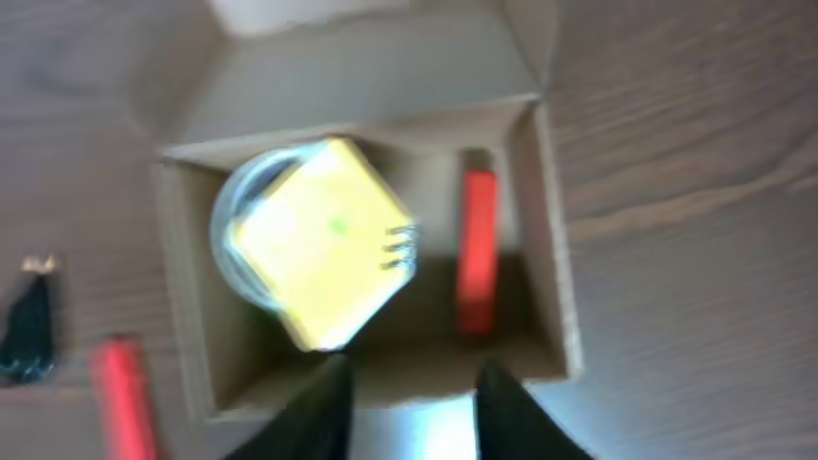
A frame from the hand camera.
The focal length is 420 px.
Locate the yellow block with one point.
(326,237)
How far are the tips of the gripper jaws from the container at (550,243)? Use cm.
14.1 centimeters
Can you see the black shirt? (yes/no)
no
